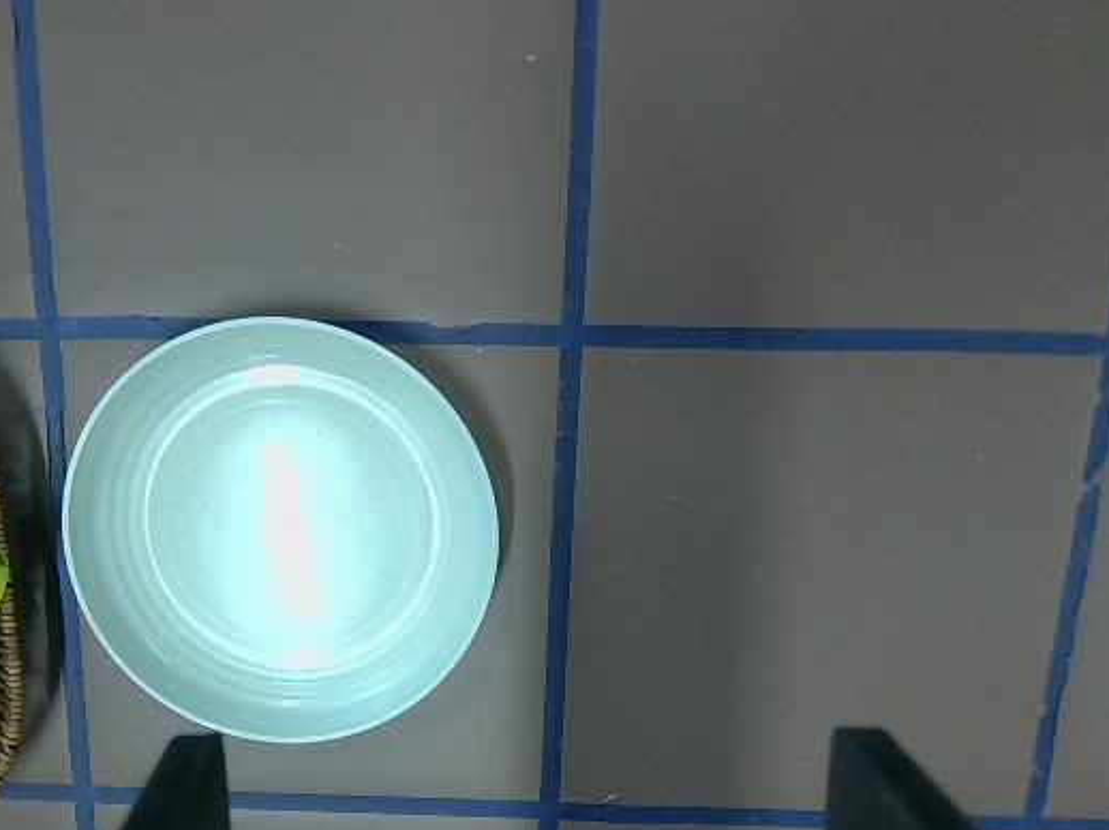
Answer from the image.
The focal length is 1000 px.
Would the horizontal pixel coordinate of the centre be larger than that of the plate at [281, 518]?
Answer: yes
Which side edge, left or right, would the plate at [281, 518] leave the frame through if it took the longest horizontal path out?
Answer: right
